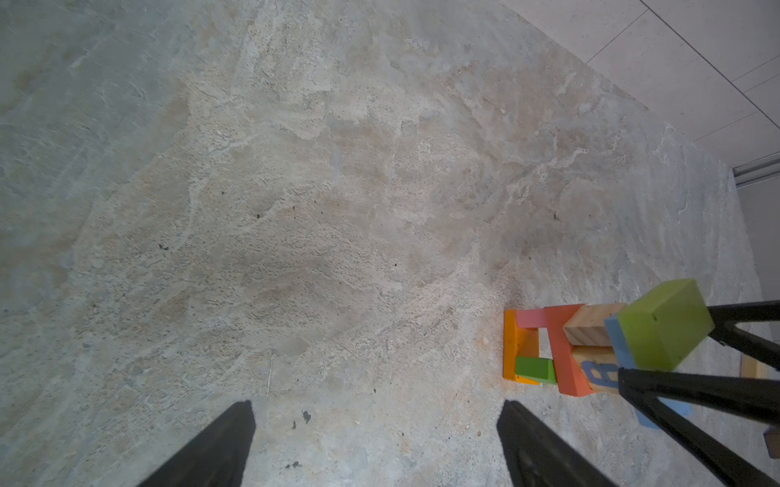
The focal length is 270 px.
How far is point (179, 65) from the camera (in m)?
0.20
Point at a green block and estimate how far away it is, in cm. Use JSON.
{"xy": [667, 320], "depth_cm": 14.4}
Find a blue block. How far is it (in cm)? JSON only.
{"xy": [624, 357], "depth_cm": 16.3}
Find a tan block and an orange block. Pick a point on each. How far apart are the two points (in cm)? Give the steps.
Tan block: at (583, 328), depth ≈ 18.6 cm
Orange block: at (521, 339), depth ≈ 24.3 cm
Offset across the image ≈ 2.6 cm
Depth offset = 24.3 − 18.6 = 5.7 cm
Distance = √(offset across the image² + depth offset²) = √(2.6² + 5.7²) = 6.3 cm
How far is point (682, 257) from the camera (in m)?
0.41
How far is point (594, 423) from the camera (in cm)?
27.5
